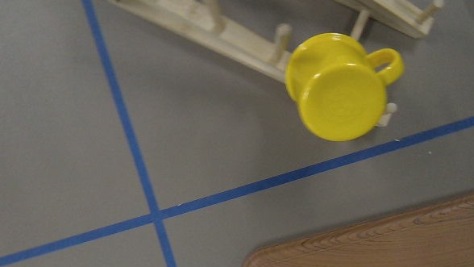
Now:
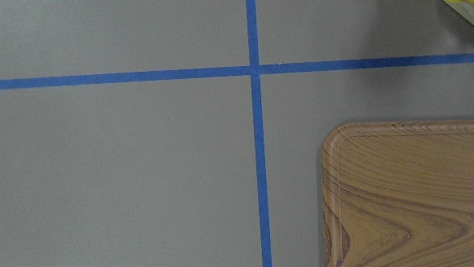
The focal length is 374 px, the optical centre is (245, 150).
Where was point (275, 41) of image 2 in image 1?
[169, 184]
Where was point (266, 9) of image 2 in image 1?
[153, 154]
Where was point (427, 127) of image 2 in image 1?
[337, 239]
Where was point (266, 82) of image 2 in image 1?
[171, 226]
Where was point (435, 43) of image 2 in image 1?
[329, 147]
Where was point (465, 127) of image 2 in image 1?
[375, 230]
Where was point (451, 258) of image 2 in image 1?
out of view
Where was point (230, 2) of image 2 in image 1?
[116, 157]
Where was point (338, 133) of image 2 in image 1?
[250, 265]
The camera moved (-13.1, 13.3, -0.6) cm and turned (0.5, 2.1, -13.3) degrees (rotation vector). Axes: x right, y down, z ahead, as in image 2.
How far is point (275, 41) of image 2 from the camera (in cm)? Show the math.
In image 1: (169, 184)
Lens distortion: small
With the camera's turn undone = (169, 184) rotated by (-0.5, -2.1, 13.3) degrees = (148, 167)
Disparity in x = 148 - 275 = -127 px
Pixels from centre = 148 - 245 = -97 px
Depth = (focal length · move right - pixels from centre · move ahead) / disparity = (374 · (-13.1) - (-97) · (-0.6)) / (-127) = (-4899.4 - 58.2) / (-127) = -4957.6 / (-127) = 39.0 cm
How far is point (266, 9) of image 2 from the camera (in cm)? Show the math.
In image 1: (153, 154)
Lens distortion: small
With the camera's turn undone = (153, 154) rotated by (-0.5, -2.1, 13.3) degrees = (140, 134)
Disparity in x = 140 - 266 = -126 px
Pixels from centre = 140 - 245 = -105 px
Depth = (focal length · move right - pixels from centre · move ahead) / disparity = (374 · (-13.1) - (-105) · (-0.6)) / (-126) = (-4899.4 - 63) / (-126) = -4962.4 / (-126) = 39.4 cm
